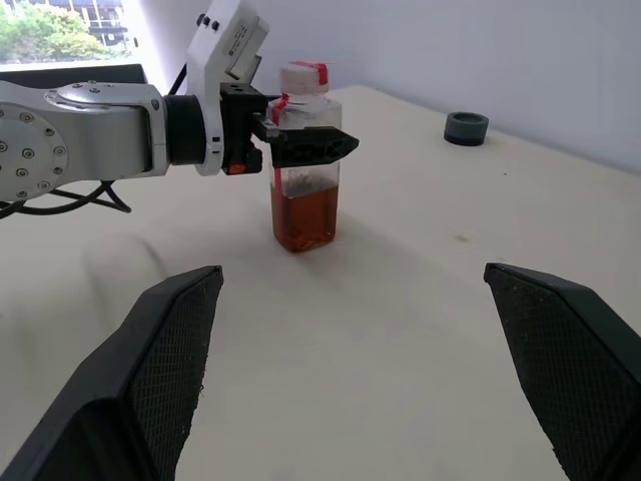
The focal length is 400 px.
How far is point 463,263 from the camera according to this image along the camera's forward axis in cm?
35.9

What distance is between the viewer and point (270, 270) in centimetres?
34.8

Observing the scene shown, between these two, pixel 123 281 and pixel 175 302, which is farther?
pixel 123 281

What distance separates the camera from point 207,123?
276mm

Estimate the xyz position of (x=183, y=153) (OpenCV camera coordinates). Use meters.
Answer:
(-0.095, -0.064, 0.286)

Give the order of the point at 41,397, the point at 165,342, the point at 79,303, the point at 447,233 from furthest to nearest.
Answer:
1. the point at 447,233
2. the point at 79,303
3. the point at 41,397
4. the point at 165,342

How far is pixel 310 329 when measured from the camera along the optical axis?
0.290m

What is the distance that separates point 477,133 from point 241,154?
16.91 inches

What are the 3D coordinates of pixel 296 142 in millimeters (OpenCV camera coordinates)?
(-14, -73, 290)

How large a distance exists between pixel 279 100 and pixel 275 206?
0.094 m

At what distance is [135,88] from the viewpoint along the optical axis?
0.888ft

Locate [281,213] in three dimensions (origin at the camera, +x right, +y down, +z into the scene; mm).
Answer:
(-30, -25, 350)

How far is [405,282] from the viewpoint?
336 millimetres

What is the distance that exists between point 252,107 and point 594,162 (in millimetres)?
521

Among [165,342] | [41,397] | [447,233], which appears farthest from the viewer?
[447,233]

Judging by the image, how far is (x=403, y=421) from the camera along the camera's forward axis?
0.757 ft

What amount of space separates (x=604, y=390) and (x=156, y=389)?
72 mm

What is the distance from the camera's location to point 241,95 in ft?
0.925

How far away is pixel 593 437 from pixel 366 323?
23.3cm

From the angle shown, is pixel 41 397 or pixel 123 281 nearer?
pixel 41 397

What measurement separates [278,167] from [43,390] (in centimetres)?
21.5

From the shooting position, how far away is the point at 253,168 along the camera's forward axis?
0.325 metres

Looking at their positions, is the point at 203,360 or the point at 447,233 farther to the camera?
the point at 447,233
